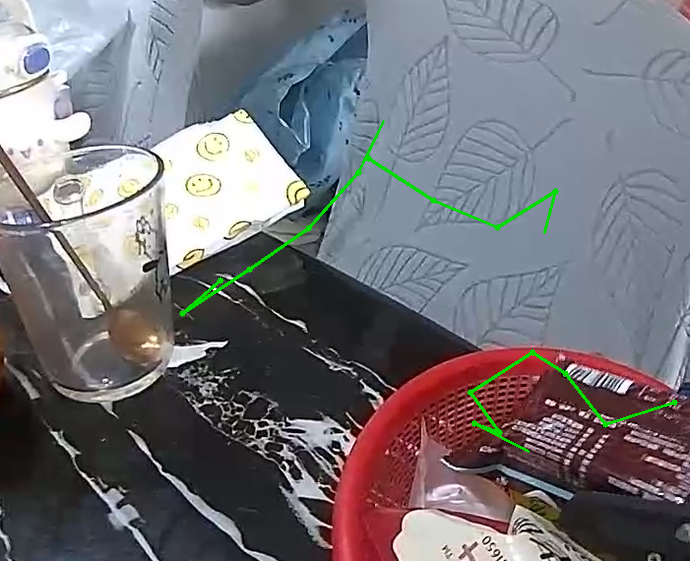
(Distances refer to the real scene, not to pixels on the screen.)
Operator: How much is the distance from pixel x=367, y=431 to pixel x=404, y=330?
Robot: approx. 15.0 cm
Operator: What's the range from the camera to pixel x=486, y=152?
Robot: approx. 54.8 cm
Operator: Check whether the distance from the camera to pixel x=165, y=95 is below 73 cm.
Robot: yes
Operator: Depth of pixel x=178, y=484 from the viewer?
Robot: approx. 24.7 cm
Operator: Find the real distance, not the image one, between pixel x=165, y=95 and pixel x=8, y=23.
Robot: approx. 19.6 cm
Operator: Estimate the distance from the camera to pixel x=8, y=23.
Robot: approx. 36.7 cm
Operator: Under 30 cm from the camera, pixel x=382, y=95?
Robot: no
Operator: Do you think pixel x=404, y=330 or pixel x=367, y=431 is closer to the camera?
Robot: pixel x=367, y=431
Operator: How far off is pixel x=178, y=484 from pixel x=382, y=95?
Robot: approx. 45.9 cm
